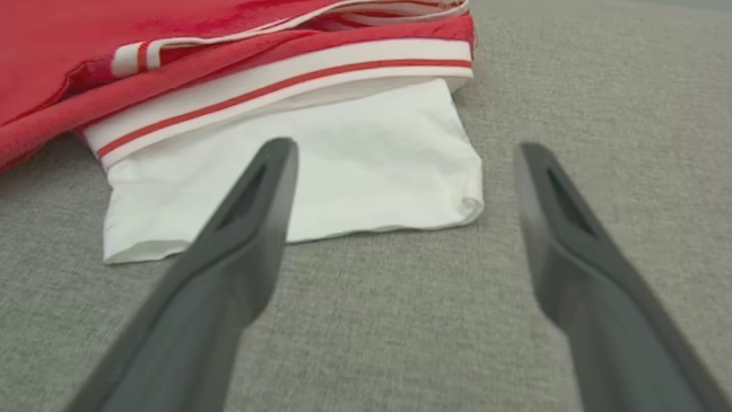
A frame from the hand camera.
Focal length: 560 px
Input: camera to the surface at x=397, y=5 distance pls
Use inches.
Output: Somewhere near 9.7 inches.
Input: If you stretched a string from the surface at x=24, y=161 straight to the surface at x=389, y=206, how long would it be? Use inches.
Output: Somewhere around 5.7 inches.
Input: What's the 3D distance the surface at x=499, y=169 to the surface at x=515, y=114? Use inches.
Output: That's roughly 1.5 inches.
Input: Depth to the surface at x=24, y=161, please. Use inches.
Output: About 8.9 inches.
